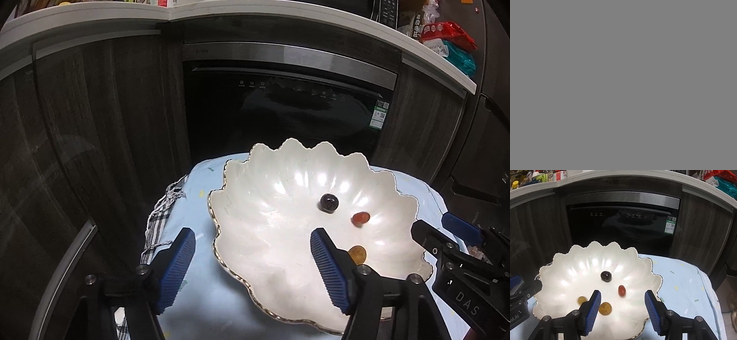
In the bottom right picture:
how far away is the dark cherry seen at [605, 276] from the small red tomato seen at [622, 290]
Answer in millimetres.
Somewhere around 57 millimetres.

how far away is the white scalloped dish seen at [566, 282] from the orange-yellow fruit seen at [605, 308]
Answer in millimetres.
Somewhere around 140 millimetres.

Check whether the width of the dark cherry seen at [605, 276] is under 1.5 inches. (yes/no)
Yes.

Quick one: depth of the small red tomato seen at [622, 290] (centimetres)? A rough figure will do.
It's 24 centimetres away.

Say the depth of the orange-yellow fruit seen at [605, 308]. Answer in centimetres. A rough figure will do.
Roughly 19 centimetres from the viewpoint.

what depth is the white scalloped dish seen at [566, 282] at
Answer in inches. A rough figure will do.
About 10 inches.

